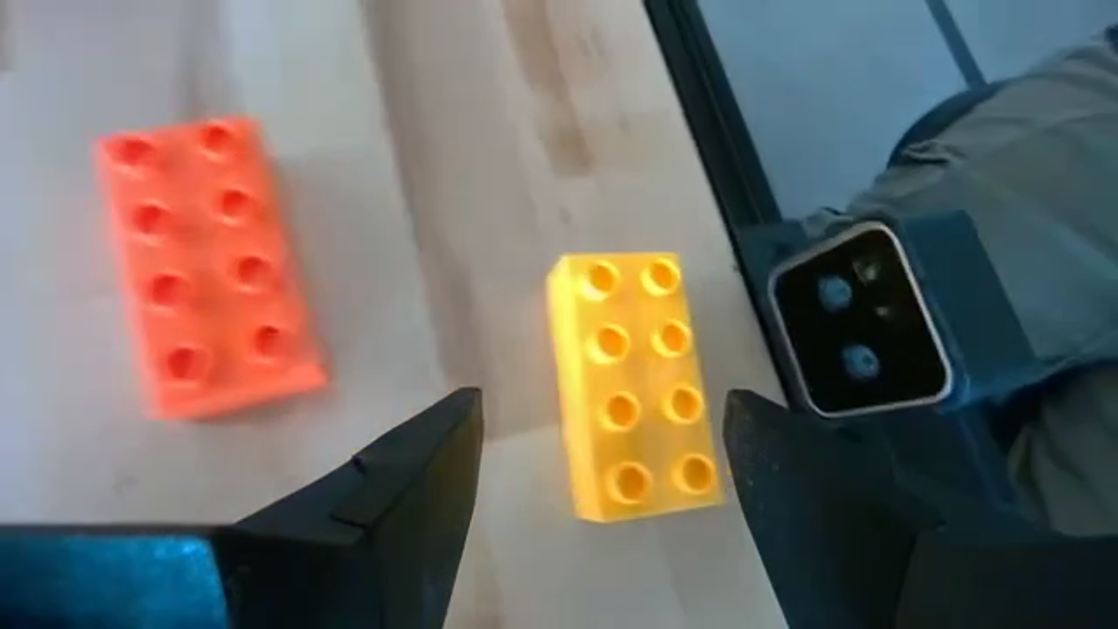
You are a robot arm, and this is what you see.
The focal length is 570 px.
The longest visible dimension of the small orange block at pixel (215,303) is 2.5 inches.
